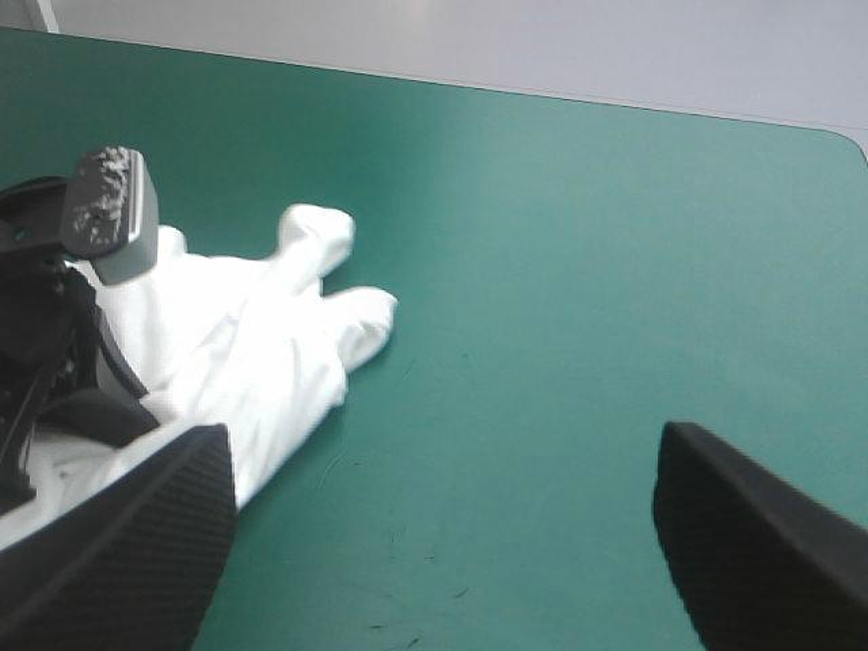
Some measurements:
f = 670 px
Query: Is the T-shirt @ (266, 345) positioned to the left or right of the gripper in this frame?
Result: Left.
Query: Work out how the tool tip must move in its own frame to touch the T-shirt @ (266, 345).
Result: Left: 10.8 centimeters; down: 10.8 centimeters; forward: 28.3 centimeters.
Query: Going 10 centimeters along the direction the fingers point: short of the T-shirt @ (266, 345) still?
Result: Yes.
